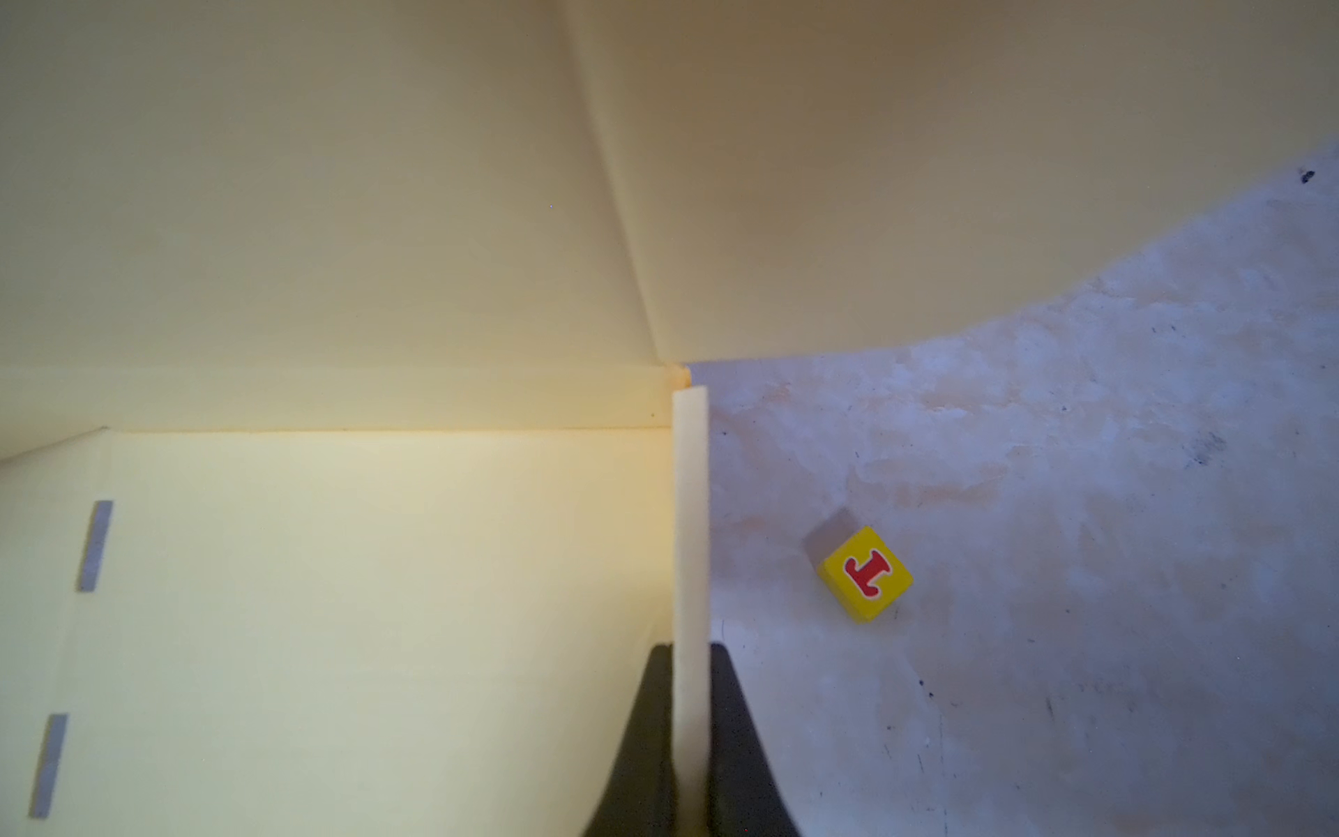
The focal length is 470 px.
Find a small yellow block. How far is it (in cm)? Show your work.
Position in the image: (862, 570)
Endpoints: (837, 598), (891, 553)
Size in the image = sqrt((891 - 837)^2 + (598 - 553)^2) = 70 px
True size: about 3.2 cm
Distance from the camera = focal length * true size / size in the image = 470 * 3.2 / 70 = 21.5 cm
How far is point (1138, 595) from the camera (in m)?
0.22
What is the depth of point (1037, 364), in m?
0.27
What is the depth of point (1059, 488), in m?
0.24
